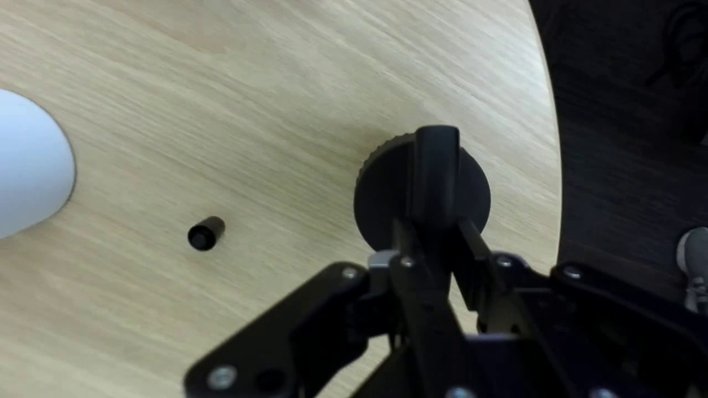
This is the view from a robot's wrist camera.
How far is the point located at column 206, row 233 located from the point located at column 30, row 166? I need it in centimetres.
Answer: 10.1 centimeters.
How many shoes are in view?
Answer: One, partly in view
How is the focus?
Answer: The image is a little soft, but the main objects are still clear.
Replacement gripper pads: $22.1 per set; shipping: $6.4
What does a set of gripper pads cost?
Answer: $22.1
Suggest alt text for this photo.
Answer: A black robot gripper reaches over a round black object on a light wooden table.
